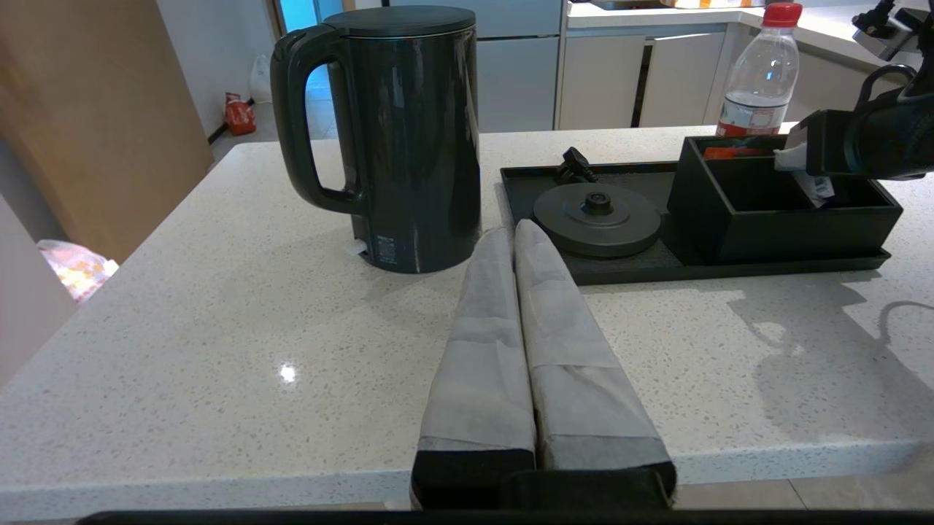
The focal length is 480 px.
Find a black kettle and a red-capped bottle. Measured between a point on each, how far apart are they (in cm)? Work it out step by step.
Black kettle: pixel (408, 138), depth ≈ 40.2 cm
Red-capped bottle: pixel (759, 72), depth ≈ 49.5 cm
Offset across the image ≈ 37.1 cm
Depth offset = 49.5 − 40.2 = 9.3 cm
Straight-line distance = √(offset across the image² + depth offset²) = √(37.1² + 9.3²) = 38.2 cm
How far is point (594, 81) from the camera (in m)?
1.908
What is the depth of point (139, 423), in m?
0.346
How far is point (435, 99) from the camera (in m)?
0.391
